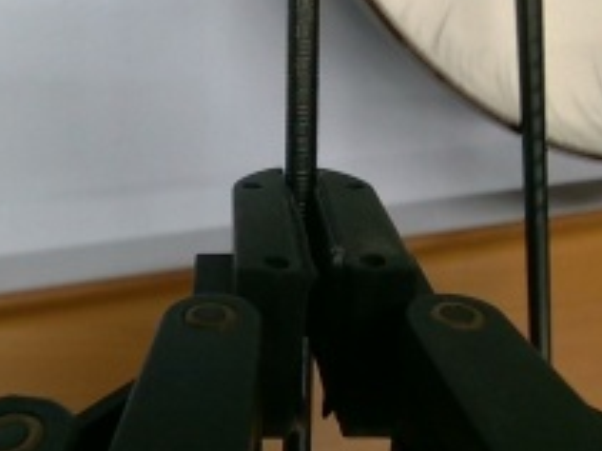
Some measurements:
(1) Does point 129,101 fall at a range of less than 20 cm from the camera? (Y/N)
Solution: Y.
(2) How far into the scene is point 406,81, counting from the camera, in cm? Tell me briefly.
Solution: It's 15.9 cm away.
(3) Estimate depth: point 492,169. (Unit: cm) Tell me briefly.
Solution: About 16.9 cm.
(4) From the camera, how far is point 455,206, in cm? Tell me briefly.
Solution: The camera is 16.7 cm from point 455,206.
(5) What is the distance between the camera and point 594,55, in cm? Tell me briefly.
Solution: That's 16.7 cm.
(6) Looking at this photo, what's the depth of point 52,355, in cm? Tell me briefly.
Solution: The depth is 13.4 cm.
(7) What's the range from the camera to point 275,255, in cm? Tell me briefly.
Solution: About 8.0 cm.
